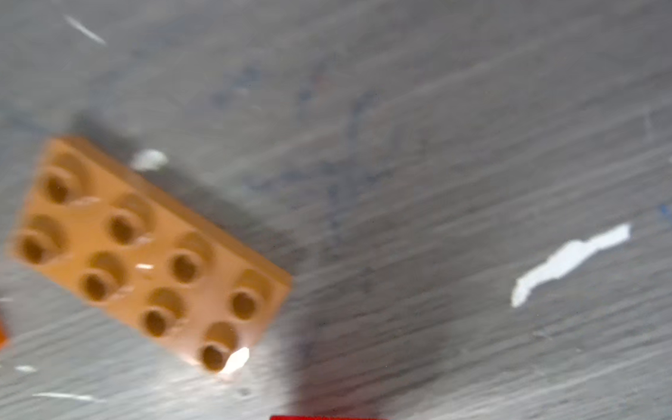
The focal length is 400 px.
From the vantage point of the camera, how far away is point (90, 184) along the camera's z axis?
94 millimetres

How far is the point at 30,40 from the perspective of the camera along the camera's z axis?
9.7 centimetres

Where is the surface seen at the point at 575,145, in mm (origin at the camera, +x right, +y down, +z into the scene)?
(57, -14, 96)

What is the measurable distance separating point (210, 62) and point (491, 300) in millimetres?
88

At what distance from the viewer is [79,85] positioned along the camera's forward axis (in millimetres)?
99

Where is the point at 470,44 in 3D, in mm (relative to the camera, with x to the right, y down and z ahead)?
(30, -34, 93)

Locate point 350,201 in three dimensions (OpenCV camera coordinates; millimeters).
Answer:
(4, -1, 101)

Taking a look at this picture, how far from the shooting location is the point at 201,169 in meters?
0.101

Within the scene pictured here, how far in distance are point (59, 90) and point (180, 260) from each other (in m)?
0.047

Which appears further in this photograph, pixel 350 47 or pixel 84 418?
pixel 84 418

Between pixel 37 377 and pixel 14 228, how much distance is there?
42 mm

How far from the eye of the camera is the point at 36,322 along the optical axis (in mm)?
111

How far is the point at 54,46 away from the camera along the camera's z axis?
9.7 cm

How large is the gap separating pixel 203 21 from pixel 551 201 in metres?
0.090

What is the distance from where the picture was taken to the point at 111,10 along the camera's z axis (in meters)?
0.095

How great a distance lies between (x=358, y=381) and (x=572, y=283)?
0.205ft

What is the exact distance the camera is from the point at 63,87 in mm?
99

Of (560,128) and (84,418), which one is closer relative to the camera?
(560,128)

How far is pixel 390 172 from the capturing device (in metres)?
0.099

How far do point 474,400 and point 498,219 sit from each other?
0.163 ft
